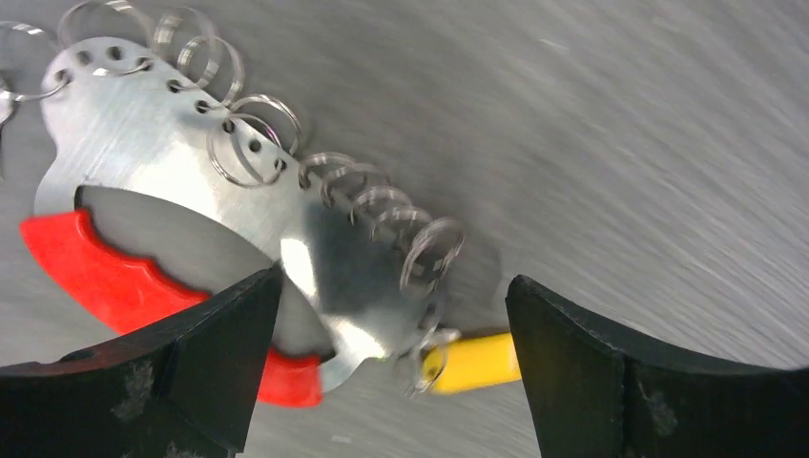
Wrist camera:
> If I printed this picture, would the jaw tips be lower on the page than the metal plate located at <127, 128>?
yes
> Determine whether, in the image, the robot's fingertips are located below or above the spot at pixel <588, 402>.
above
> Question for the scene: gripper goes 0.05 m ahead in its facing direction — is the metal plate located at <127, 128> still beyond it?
no
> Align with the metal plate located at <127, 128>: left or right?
left
